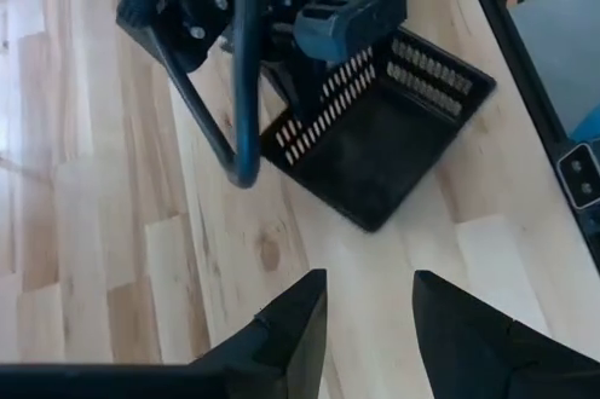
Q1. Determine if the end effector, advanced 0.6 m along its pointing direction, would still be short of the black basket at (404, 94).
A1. No.

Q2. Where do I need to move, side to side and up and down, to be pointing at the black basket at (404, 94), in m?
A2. right by 0.046, up by 0.042

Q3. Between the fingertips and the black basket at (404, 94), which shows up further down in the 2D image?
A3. The fingertips.

